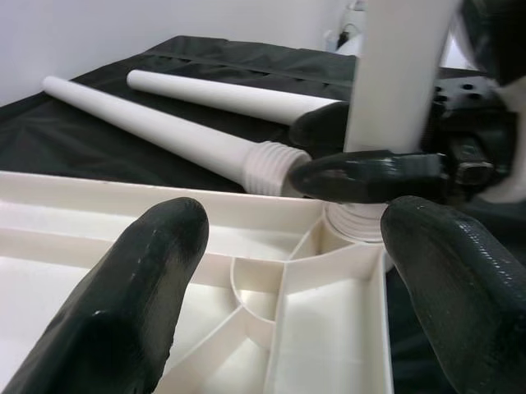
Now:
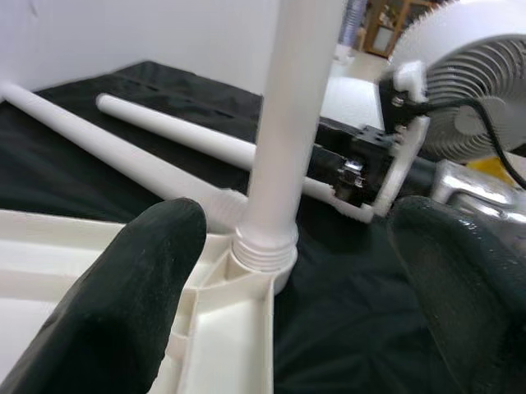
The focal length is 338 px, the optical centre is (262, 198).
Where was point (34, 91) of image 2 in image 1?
[71, 79]
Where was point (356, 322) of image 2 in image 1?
hidden
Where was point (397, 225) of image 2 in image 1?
on the gripper
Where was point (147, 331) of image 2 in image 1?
on the gripper
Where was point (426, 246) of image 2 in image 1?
on the gripper
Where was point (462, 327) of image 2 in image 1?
on the gripper
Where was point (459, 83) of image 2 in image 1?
out of view
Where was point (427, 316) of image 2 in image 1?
on the gripper
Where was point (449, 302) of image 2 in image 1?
on the gripper
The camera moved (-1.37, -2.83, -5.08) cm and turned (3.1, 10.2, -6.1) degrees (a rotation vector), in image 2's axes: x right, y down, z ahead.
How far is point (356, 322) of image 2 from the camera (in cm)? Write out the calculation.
In image 1: hidden, so can't triangulate
Depth by eye ~ 28.2 cm
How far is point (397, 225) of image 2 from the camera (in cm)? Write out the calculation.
In image 1: it moves with the camera, so can't triangulate
Depth by eye ~ 9.8 cm
